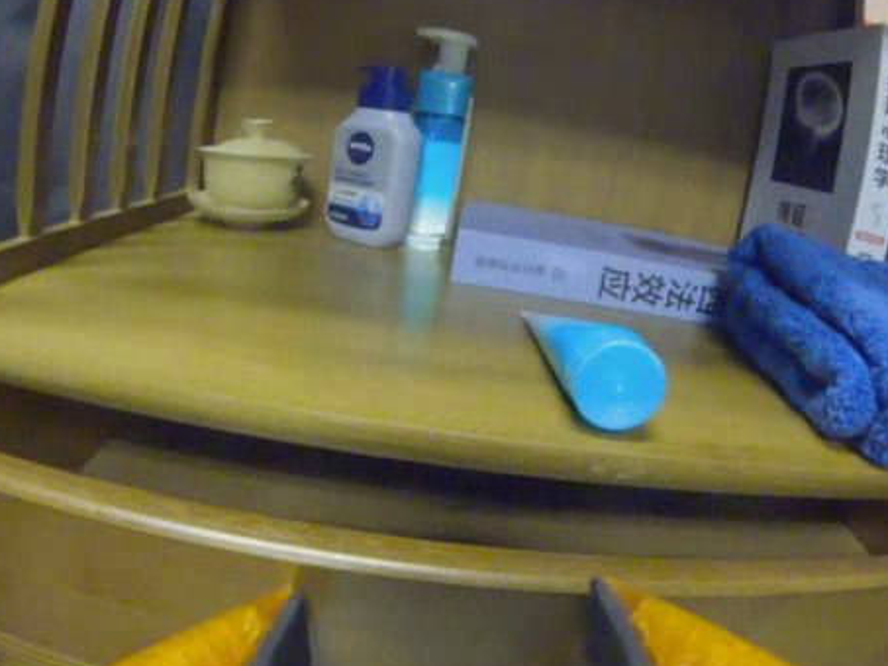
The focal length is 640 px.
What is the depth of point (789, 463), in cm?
20.3
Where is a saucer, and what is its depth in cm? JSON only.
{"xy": [249, 216], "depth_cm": 40.6}
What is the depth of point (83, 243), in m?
0.310
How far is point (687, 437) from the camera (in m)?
0.213
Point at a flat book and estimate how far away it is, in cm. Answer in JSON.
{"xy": [587, 263], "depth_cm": 36.2}
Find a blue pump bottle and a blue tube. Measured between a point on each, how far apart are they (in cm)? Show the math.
Blue pump bottle: pixel (440, 134), depth ≈ 42.2 cm
Blue tube: pixel (598, 369), depth ≈ 19.6 cm
Difference across the image ≈ 19.2 cm
Depth difference = 42.2 − 19.6 = 22.6 cm
Distance = √(difference across the image² + depth difference²) = √(19.2² + 22.6²) = 29.7 cm
